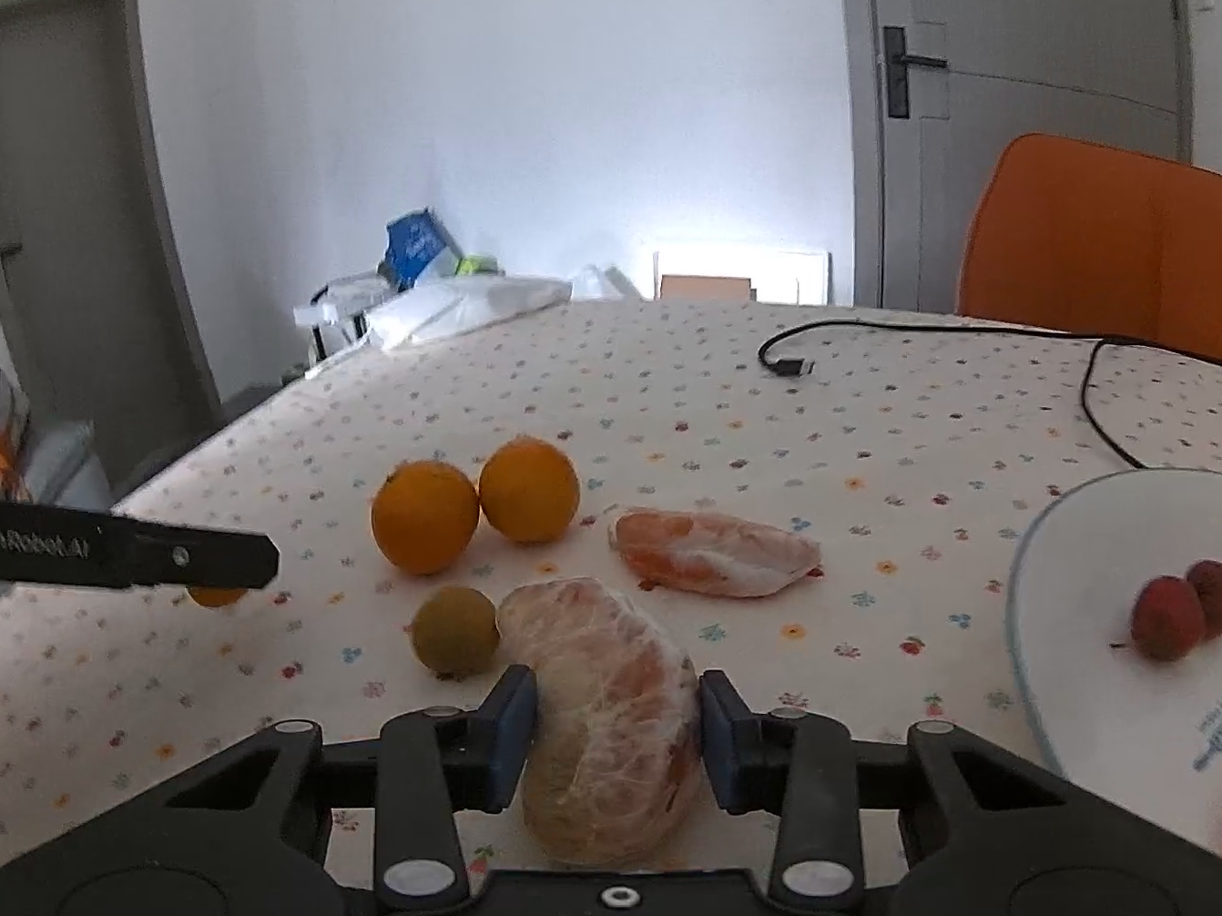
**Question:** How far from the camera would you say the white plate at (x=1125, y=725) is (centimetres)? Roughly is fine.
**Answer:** 14 centimetres

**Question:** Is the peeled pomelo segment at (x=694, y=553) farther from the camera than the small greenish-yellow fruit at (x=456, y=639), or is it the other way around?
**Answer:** The peeled pomelo segment

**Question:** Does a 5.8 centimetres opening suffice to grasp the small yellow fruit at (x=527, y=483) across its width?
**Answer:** Yes

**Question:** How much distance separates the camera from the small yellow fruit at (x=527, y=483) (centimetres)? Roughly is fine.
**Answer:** 24 centimetres

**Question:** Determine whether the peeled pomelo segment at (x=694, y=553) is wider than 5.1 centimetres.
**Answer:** No

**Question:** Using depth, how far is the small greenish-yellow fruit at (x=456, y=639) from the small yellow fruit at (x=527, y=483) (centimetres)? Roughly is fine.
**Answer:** 7 centimetres

